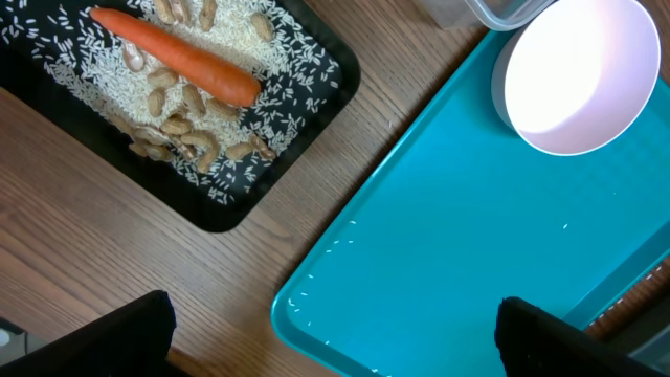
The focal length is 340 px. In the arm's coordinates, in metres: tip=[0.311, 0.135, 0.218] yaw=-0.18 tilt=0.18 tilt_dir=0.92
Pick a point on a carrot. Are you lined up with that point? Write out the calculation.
Carrot: pixel (213, 73)
Going straight down, the gripper lands at: (315, 155)
Offset right in the picture ≈ -0.078 m
Offset up in the picture ≈ 0.069 m
Picture right, in the arm's axes = (cos(yaw), sin(yaw)) = (cos(-0.18), sin(-0.18)) = (0.984, -0.179)
Picture up, in the arm's axes = (-sin(yaw), cos(yaw)) = (0.179, 0.984)
Move = offset right × picture right + offset up × picture up = -0.078 × (0.984, -0.179) + 0.069 × (0.179, 0.984) = (-0.064, 0.082) m
New position = tip + move = (0.311, 0.135) + (-0.064, 0.082) = (0.247, 0.217) m
Distance to move = √((-0.064)² + 0.082²) = 0.104 m
Lined up (within 0.02 m)? 0.104 ≥ 0.02, so no
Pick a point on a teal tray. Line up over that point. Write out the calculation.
Teal tray: pixel (483, 220)
Going straight down, the gripper lands at: (315, 155)
Offset right in the picture ≈ 0.166 m
Offset up in the picture ≈ -0.066 m
Picture right, in the arm's axes = (cos(yaw), sin(yaw)) = (cos(-0.18), sin(-0.18)) = (0.984, -0.179)
Picture up, in the arm's axes = (-sin(yaw), cos(yaw)) = (0.179, 0.984)
Move = offset right × picture right + offset up × picture up = 0.166 × (0.984, -0.179) + (-0.066) × (0.179, 0.984) = (0.152, -0.095) m
New position = tip + move = (0.311, 0.135) + (0.152, -0.095) = (0.463, 0.040) m
Distance to move = √(0.152² + (-0.095)²) = 0.179 m
Lined up to begin with (within 0.02 m)? 0.179 ≥ 0.02, so no
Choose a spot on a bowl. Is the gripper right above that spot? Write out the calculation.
Bowl: pixel (578, 64)
Going straight down, the gripper lands at: (315, 155)
Offset right in the picture ≈ 0.223 m
Offset up in the picture ≈ 0.080 m
Picture right, in the arm's axes = (cos(yaw), sin(yaw)) = (cos(-0.18), sin(-0.18)) = (0.984, -0.179)
Picture up, in the arm's axes = (-sin(yaw), cos(yaw)) = (0.179, 0.984)
Move = offset right × picture right + offset up × picture up = 0.223 × (0.984, -0.179) + 0.080 × (0.179, 0.984) = (0.234, 0.039) m
New position = tip + move = (0.311, 0.135) + (0.234, 0.039) = (0.545, 0.174) m
Distance to move = √(0.234² + 0.039²) = 0.237 m
Lined up (within 0.02 m)? 0.237 ≥ 0.02, so no
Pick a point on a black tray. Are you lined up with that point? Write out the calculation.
Black tray: pixel (26, 80)
Going straight down, the gripper lands at: (315, 155)
Offset right in the picture ≈ -0.223 m
Offset up in the picture ≈ 0.064 m
Picture right, in the arm's axes = (cos(yaw), sin(yaw)) = (cos(-0.18), sin(-0.18)) = (0.984, -0.179)
Picture up, in the arm's axes = (-sin(yaw), cos(yaw)) = (0.179, 0.984)
Move = offset right × picture right + offset up × picture up = -0.223 × (0.984, -0.179) + 0.064 × (0.179, 0.984) = (-0.208, 0.103) m
New position = tip + move = (0.311, 0.135) + (-0.208, 0.103) = (0.103, 0.238) m
Distance to move = √((-0.208)² + 0.103²) = 0.232 m
Lined up (within 0.02 m)? 0.232 ≥ 0.02, so no
